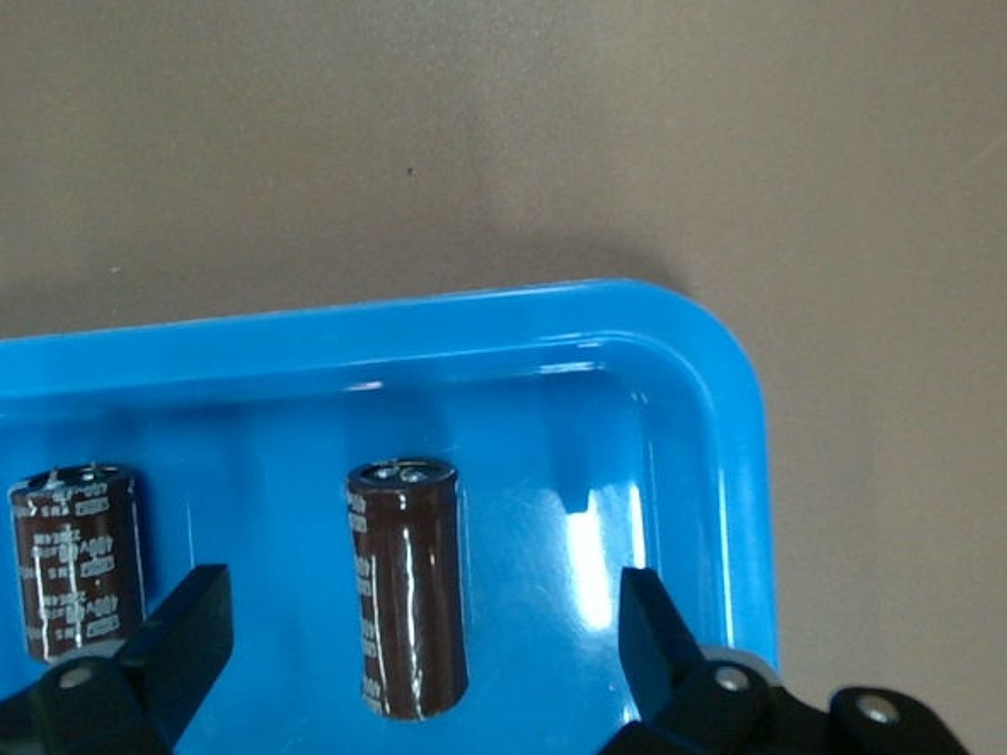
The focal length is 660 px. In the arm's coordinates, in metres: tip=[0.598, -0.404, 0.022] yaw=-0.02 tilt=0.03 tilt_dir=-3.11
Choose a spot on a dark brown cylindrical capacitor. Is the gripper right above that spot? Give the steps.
Dark brown cylindrical capacitor: pixel (74, 515)
Spot straight below the gripper: (426, 601)
Offset right in the picture: about -0.089 m
Offset up in the picture: about 0.022 m
Picture right, in the arm's axes = (cos(yaw), sin(yaw)) = (cos(-0.02), sin(-0.02)) = (1.000, -0.020)
Picture up, in the arm's axes = (-sin(yaw), cos(yaw)) = (0.020, 1.000)
Move = offset right * picture right + offset up * picture up = -0.089 * (1.000, -0.020) + 0.022 * (0.020, 1.000) = (-0.089, 0.024) m
New position = tip + move = (0.598, -0.404) + (-0.089, 0.024) = (0.509, -0.380) m
Distance to move = sqrt((-0.089)^2 + 0.024^2) = 0.092 m
Lined up (within 0.02 m)? 0.092 >= 0.02, so no
